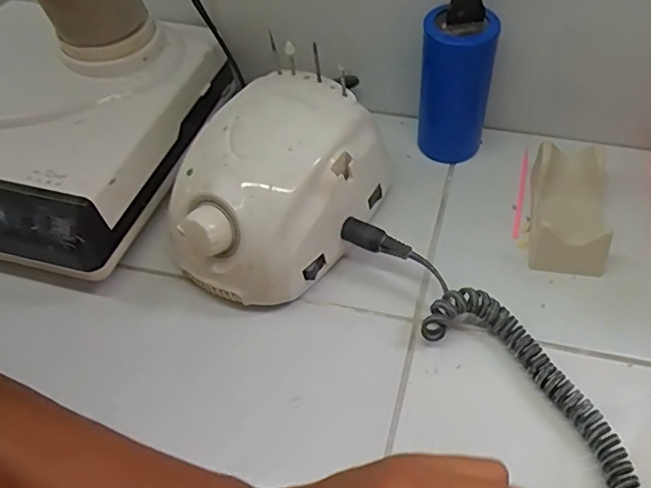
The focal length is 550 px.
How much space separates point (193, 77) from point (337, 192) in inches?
5.63

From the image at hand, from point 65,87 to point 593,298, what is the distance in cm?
35.5

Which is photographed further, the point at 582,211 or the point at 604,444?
the point at 582,211

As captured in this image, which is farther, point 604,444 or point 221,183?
point 221,183

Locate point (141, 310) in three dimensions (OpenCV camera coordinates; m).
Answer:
(-0.114, 0.042, 0.354)

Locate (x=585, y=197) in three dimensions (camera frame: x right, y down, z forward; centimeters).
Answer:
(18.1, -3.3, 37.2)

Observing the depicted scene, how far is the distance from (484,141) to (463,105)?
0.167 ft

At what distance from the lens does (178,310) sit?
349mm

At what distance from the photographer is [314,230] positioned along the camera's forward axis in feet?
1.083

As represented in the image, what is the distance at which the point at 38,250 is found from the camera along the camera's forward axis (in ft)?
1.100

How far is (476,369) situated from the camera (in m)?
0.314

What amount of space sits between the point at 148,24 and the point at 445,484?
335mm

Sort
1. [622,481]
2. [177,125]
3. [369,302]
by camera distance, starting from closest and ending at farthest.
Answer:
[622,481]
[369,302]
[177,125]

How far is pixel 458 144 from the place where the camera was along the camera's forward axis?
41.7cm

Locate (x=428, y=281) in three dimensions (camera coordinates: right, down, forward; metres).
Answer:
(0.068, 0.025, 0.358)

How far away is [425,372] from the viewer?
31.7 centimetres

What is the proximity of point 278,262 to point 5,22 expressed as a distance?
0.917ft

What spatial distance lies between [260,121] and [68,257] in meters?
0.136

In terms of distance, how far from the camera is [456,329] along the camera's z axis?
33.0cm

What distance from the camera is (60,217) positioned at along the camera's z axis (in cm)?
32.4

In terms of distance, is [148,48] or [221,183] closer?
[221,183]

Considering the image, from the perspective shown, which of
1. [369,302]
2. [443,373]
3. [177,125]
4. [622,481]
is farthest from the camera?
[177,125]

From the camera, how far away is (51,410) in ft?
0.870
